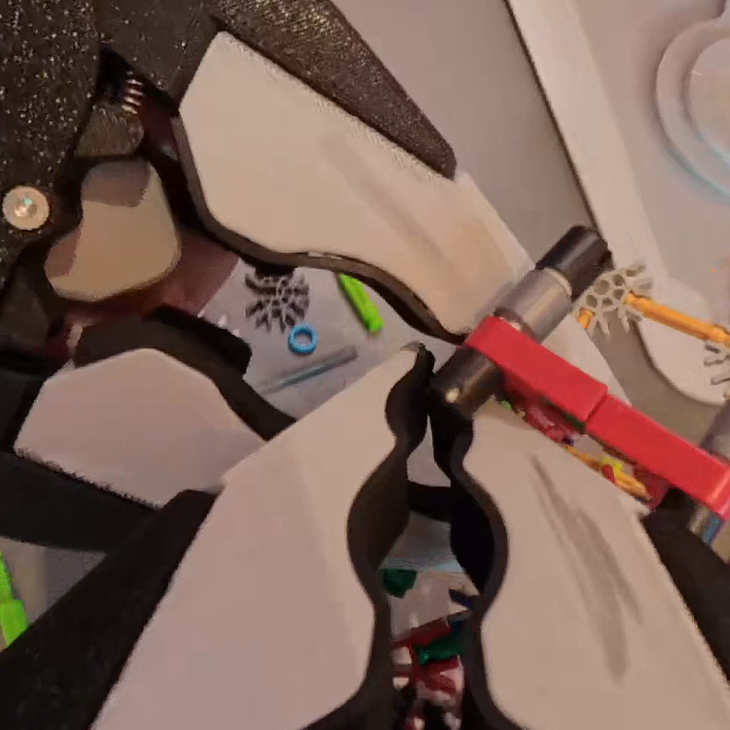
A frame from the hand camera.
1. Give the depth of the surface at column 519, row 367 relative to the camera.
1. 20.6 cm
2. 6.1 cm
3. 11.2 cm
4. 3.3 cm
3
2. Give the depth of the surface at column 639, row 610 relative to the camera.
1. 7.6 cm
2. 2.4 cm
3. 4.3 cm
1
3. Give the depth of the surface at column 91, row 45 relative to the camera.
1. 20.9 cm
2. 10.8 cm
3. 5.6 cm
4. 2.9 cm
2
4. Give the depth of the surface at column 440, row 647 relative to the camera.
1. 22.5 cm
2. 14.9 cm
1
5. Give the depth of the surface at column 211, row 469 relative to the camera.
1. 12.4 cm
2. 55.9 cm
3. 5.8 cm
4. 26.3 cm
1
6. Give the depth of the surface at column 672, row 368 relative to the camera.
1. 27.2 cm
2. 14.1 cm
1
